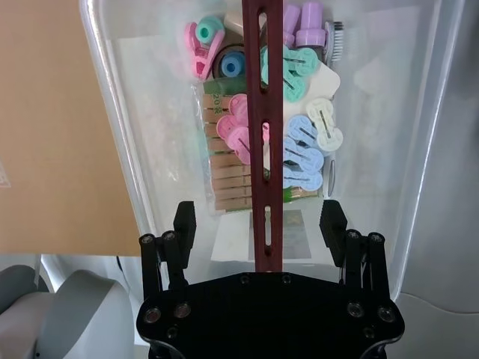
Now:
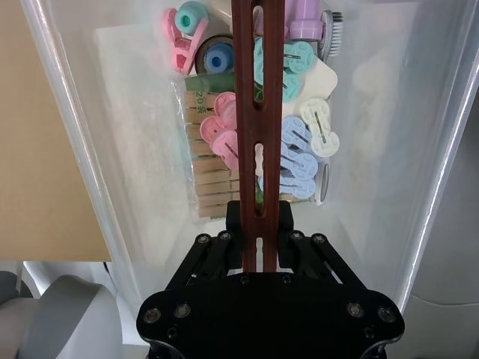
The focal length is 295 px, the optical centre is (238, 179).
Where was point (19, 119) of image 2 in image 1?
[41, 120]
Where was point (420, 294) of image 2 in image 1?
[431, 300]
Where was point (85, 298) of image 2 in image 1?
[98, 293]
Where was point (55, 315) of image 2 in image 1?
[70, 309]
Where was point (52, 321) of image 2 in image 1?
[67, 314]
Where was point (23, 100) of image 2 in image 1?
[46, 102]
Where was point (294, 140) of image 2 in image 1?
[301, 136]
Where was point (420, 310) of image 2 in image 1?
[432, 316]
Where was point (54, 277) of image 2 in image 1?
[69, 271]
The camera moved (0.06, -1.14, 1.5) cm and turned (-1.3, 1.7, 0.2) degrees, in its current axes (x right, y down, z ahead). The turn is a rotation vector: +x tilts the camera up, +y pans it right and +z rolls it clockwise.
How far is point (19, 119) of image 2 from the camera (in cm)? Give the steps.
Same point in image 1: (41, 120)
Lens distortion: small
Corrected for the turn = (41, 120) rotated by (1.3, -1.7, -0.2) degrees = (27, 112)
Disparity in x = 27 - 19 = 8 px, too small to triangulate
Depth by eye ~ 36.6 cm
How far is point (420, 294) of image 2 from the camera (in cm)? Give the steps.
Same point in image 1: (431, 300)
Lens distortion: small
Corrected for the turn = (431, 300) rotated by (1.3, -1.7, -0.2) degrees = (418, 289)
Disparity in y = 289 - 294 = -5 px, too small to triangulate
Depth by eye ~ 113.9 cm
